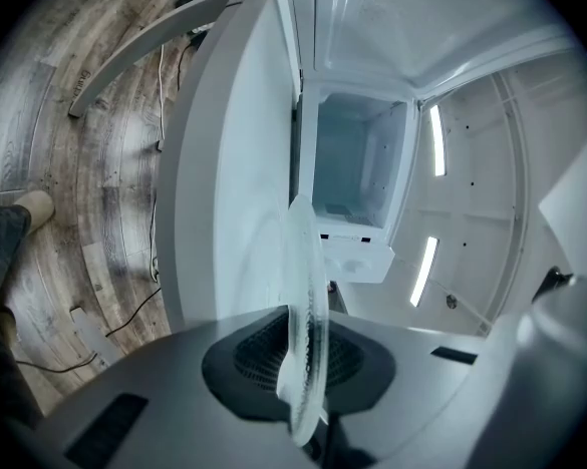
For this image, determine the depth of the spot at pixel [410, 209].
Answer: Maybe 3.317 m.
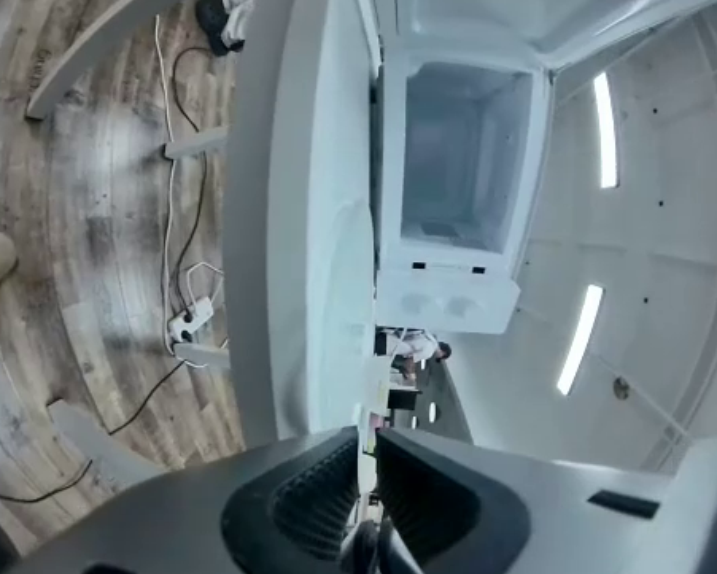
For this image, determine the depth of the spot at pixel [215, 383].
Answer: Maybe 0.950 m.
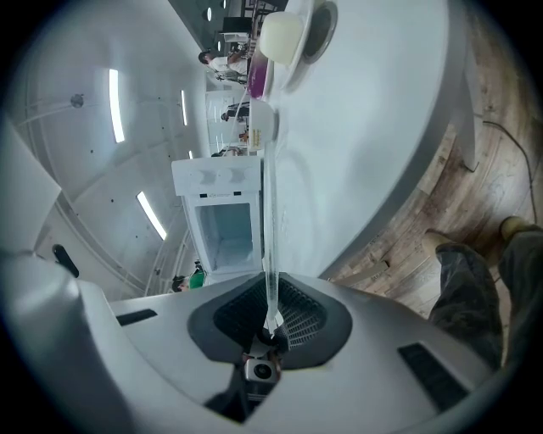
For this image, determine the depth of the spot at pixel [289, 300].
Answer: Maybe 0.086 m.
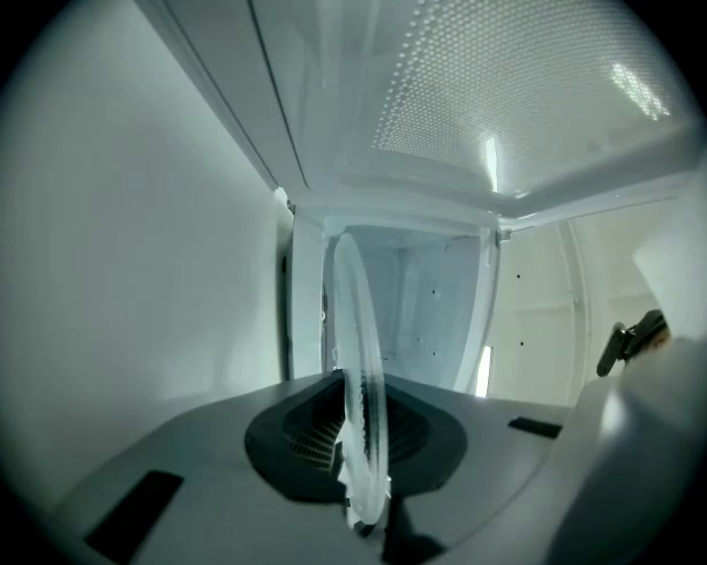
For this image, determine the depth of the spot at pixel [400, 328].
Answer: Maybe 0.410 m.
